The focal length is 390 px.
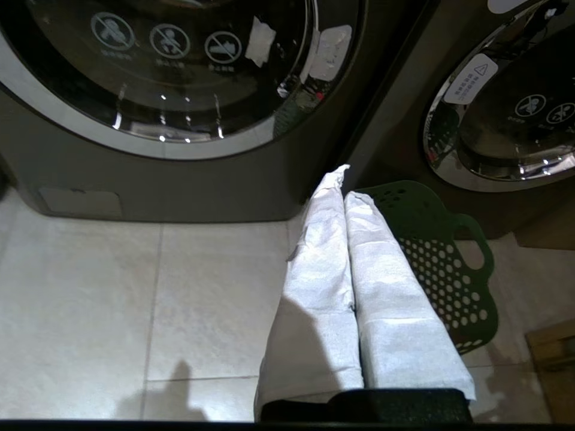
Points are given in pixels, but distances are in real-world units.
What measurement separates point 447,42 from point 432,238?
45.8 centimetres

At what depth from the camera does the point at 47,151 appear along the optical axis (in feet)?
2.416

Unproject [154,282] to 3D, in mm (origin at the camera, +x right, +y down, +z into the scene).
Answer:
(-315, 159, 941)

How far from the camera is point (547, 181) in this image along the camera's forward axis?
87.9 cm

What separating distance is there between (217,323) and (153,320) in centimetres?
14.2

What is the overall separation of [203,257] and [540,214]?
100.1 centimetres

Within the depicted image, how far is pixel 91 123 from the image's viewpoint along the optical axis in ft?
2.214

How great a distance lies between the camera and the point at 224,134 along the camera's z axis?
734 millimetres

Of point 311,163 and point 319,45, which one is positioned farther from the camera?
point 311,163

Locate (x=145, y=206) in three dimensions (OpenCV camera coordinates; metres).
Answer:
(-0.330, -0.020, 0.930)

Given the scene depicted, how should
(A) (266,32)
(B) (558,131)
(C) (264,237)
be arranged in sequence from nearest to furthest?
1. (A) (266,32)
2. (B) (558,131)
3. (C) (264,237)

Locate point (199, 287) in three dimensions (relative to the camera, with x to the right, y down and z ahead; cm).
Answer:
(-21.3, 17.5, 95.8)

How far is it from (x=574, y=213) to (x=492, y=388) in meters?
0.549

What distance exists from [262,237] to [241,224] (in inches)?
2.75

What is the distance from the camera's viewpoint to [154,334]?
0.881 m

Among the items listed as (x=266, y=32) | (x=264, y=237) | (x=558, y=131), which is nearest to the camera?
(x=266, y=32)

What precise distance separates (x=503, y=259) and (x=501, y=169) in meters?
0.489

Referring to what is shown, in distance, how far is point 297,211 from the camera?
1.060m

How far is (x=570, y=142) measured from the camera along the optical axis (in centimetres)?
78.9

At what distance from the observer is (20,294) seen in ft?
2.828

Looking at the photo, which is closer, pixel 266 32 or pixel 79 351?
pixel 266 32

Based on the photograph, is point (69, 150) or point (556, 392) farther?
point (556, 392)

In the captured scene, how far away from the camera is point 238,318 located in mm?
942
